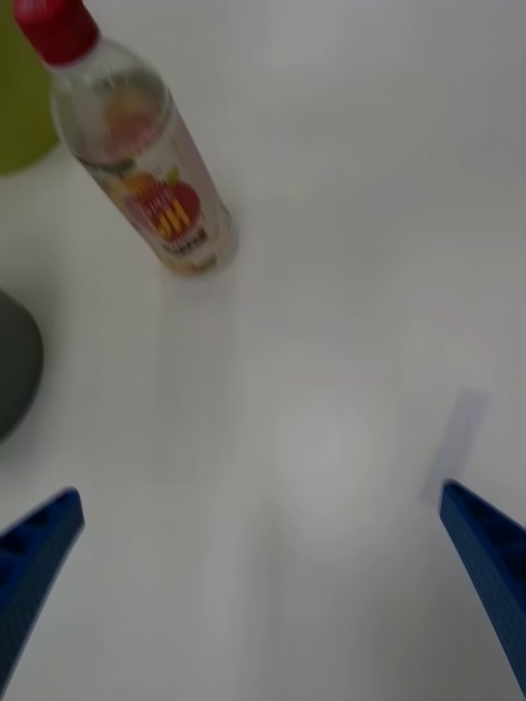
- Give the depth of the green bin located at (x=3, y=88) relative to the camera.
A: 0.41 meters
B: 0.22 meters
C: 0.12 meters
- A
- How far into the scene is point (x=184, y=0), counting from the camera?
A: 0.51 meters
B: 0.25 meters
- A
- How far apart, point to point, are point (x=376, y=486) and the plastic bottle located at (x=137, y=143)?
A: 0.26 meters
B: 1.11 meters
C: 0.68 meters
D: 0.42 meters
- A
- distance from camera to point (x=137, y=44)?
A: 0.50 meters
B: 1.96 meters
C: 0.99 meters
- A
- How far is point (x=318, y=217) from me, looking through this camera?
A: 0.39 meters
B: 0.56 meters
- A
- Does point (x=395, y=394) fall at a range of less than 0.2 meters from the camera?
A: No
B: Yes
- A
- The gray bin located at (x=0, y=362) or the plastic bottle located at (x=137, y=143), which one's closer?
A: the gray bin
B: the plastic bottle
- B
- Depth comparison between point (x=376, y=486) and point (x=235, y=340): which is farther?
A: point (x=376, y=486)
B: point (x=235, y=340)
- B
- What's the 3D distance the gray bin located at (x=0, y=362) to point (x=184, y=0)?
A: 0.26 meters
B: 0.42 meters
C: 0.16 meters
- B
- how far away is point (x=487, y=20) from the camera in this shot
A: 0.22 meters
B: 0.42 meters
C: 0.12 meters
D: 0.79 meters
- B
